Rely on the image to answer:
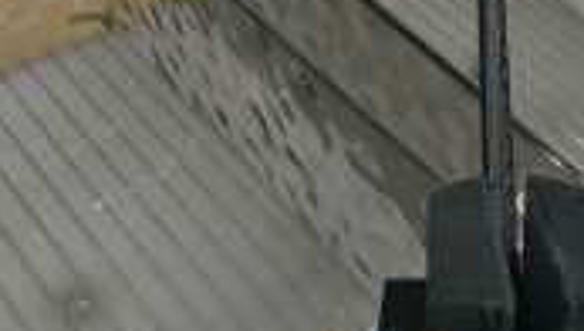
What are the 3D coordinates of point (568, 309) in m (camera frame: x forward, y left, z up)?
(0.073, -0.029, -0.015)

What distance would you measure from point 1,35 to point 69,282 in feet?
0.378

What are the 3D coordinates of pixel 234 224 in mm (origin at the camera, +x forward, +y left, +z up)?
(261, 18, -21)

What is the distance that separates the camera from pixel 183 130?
11.41 inches

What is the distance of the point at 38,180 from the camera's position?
27.5cm

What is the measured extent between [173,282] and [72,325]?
0.032m

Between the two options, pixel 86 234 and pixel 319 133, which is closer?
pixel 319 133

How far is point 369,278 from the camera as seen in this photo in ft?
0.782

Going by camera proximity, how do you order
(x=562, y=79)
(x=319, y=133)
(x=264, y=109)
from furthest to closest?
(x=562, y=79) → (x=264, y=109) → (x=319, y=133)

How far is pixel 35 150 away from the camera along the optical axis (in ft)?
0.933

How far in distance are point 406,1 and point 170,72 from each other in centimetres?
11.7

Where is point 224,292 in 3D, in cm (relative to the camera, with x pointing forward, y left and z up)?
(24.4, 2.1, -4.1)

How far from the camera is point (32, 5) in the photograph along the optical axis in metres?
0.312

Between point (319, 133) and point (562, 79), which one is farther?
point (562, 79)

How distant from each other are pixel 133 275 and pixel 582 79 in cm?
20.5

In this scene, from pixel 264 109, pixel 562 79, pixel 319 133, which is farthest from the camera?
pixel 562 79

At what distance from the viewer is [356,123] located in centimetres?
19.8

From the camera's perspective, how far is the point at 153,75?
12.16 inches

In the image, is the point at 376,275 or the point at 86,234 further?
the point at 86,234

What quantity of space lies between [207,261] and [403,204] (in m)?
0.081

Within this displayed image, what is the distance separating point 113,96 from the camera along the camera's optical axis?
302mm

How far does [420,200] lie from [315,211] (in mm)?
66

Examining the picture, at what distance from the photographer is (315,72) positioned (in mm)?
205
